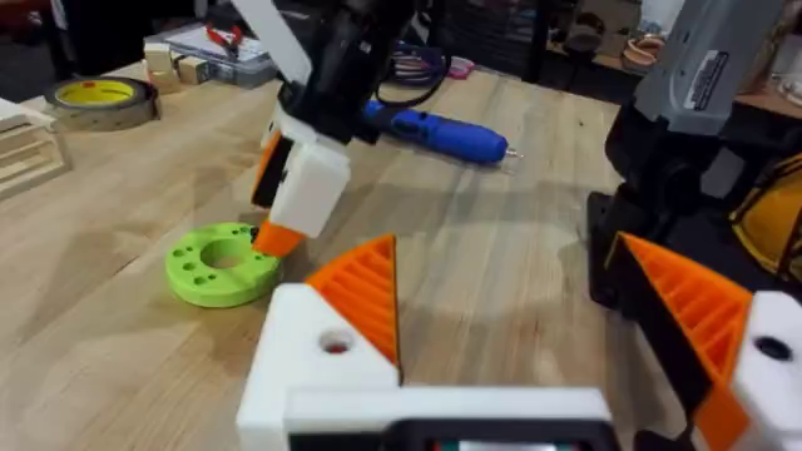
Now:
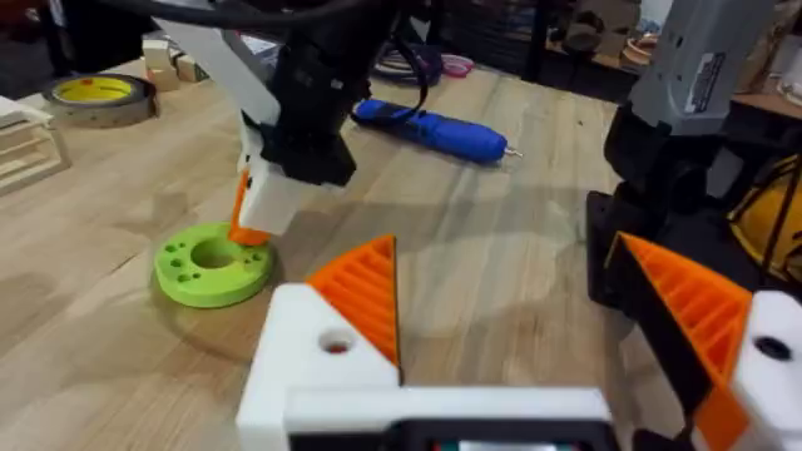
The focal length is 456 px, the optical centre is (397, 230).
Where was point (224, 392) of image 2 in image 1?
[226, 393]
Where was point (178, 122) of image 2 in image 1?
[180, 124]
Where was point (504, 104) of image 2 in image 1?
[505, 105]
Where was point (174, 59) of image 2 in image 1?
[176, 62]
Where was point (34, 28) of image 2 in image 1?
[35, 30]
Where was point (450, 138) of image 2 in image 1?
[451, 139]
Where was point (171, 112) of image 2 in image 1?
[172, 114]
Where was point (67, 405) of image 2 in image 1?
[69, 406]
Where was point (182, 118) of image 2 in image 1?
[183, 120]
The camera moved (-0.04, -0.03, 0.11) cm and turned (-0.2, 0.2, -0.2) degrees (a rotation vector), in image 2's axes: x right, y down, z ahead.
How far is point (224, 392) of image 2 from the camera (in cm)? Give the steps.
Match in image 1: (226, 393)
Lens distortion: small
With the camera's turn undone = (226, 393) rotated by (0.2, -0.2, 0.2) degrees = (224, 391)
Disparity in y = 391 - 392 = -1 px, too small to triangulate
Depth: about 29.8 cm
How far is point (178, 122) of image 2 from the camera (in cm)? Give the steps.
Match in image 1: (180, 124)
Lens distortion: small
With the camera's turn undone = (180, 124) rotated by (0.2, -0.2, 0.2) degrees = (178, 121)
Disparity in y = 121 - 122 = -1 px, too small to triangulate
Depth: about 57.2 cm
